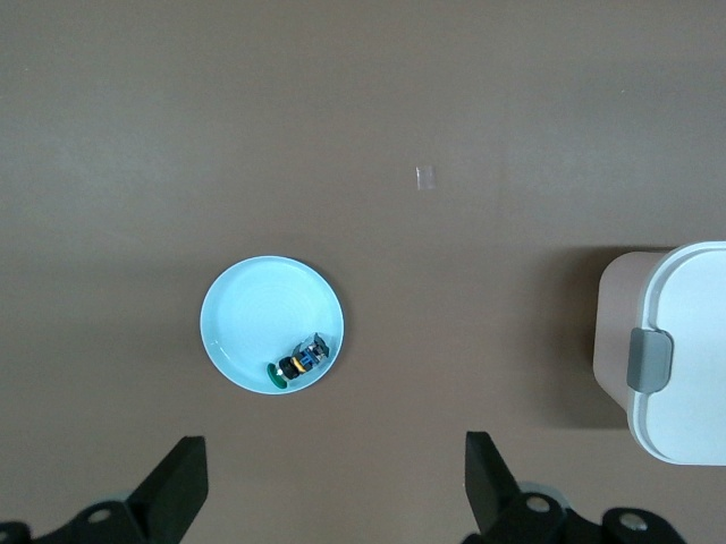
What's the length of the vector from the blue plate at 255,317 to the box at 682,351, in centimetres?
Answer:
The segment joining the blue plate at 255,317 and the box at 682,351 has a length of 48.4 cm.
How far back from the lens is the box at 682,351, in centimetres?
Answer:
The distance from the camera to the box at 682,351 is 43.3 cm.
In the actual world, pixel 273,184 is how far from pixel 548,207, in centimetres?
Answer:
The estimated distance from pixel 548,207 to pixel 273,184 is 35.2 cm.
What distance separates the blue plate at 255,317 from the camera, in centimetres?
Answer:
Measured from the camera, the blue plate at 255,317 is 58.1 cm away.
From this vantage point, how far off is pixel 210,508, in centimetres?
Answer:
From the viewpoint of this photo, pixel 210,508 is 62.6 cm away.
distance from pixel 166,482 to pixel 210,508, in centimetres?
Answer:
Pixel 166,482 and pixel 210,508 sit about 60.1 cm from each other.
I want to know how far pixel 330,316 is from the camera. [centimetres]
Answer:
The z-distance from the camera to pixel 330,316 is 57.9 cm.
how far is it pixel 17,203 to pixel 576,247
[centimetres]
Answer:
The distance separating pixel 17,203 and pixel 576,247 is roughly 72.3 cm.
